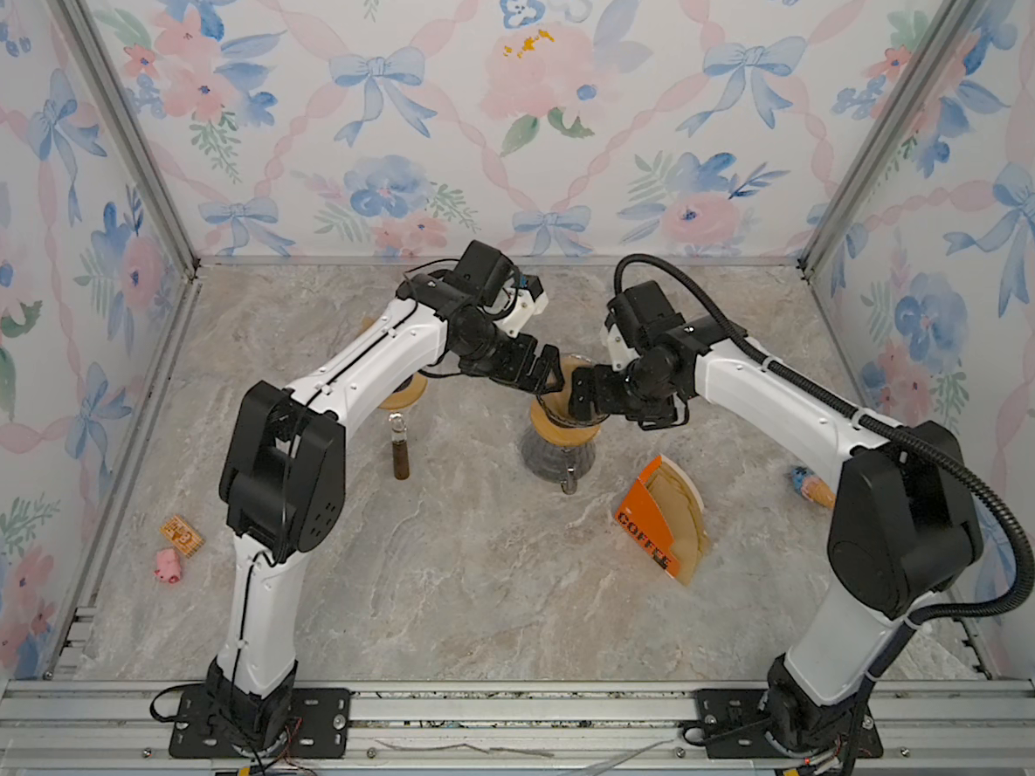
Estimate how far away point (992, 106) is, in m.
0.863
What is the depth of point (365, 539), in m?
0.903
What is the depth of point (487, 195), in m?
1.179
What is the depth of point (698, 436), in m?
1.010
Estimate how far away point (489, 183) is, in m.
1.161
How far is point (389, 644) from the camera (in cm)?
81.4
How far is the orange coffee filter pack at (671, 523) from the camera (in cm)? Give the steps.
Endpoints: (643, 551), (699, 495)
Physical size ≈ 10.8 cm
Apparent size = sqrt((699 - 643)^2 + (551 - 495)^2) = 79 px
Focal length ≈ 650 px
Distance from the camera = focal length * physical size / apparent size = 650 * 10.8 / 79 = 88.9 cm
